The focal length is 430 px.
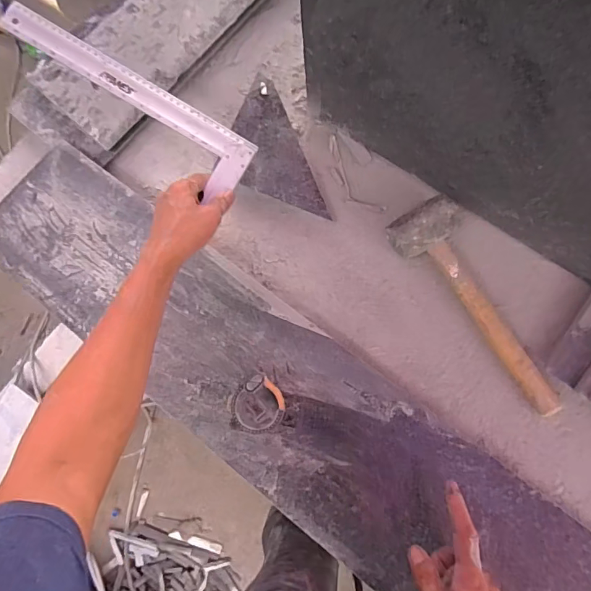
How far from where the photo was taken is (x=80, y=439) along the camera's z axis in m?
0.346

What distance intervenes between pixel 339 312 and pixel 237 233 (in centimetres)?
20.7

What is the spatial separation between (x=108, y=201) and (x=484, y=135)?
548 mm

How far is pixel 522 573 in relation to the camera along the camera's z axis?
532mm

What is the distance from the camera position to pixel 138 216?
672mm

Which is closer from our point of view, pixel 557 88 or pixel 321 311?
pixel 557 88

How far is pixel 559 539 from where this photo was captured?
53.5 centimetres

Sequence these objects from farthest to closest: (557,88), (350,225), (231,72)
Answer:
(231,72) > (350,225) > (557,88)

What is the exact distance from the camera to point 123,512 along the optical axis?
1.342 meters

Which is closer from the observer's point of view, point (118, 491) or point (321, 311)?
point (321, 311)

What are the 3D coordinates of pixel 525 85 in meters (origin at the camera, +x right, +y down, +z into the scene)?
(0.220, -0.202, 0.412)

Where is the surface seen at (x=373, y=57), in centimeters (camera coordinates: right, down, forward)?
(9.2, -28.0, 50.6)

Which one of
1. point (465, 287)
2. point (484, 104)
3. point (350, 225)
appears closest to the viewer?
point (484, 104)

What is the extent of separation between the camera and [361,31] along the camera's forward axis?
48.8 cm

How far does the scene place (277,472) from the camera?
0.572 metres

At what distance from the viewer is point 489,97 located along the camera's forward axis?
45.4 cm

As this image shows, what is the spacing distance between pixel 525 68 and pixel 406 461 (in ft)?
1.533

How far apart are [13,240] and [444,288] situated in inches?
26.39

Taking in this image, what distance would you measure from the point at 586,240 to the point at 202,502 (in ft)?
4.111

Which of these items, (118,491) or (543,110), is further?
(118,491)

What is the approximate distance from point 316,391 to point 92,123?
56.4 cm

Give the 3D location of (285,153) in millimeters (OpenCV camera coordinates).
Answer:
(-16, -227, 685)

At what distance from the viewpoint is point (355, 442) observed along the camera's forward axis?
57.8 centimetres
